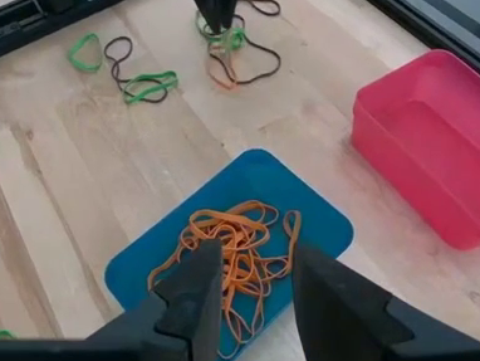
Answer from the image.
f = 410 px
how much distance between gripper fingers and the red basket at x=478, y=165
No need to be exact.
=> 418 mm.
Does the cut-off blue basket at x=254, y=177 lie closer than 100 mm to the tips of the claw? Yes or no?
=> No.
